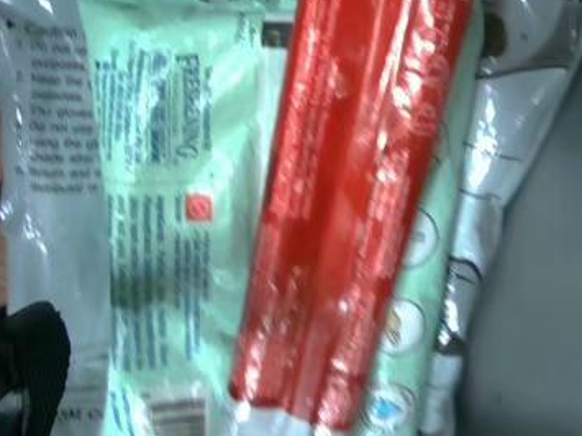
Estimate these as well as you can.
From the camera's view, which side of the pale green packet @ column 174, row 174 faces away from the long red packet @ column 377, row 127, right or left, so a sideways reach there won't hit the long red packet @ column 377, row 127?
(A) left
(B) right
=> A
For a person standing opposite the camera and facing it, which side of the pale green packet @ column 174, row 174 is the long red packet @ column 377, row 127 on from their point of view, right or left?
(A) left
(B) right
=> A
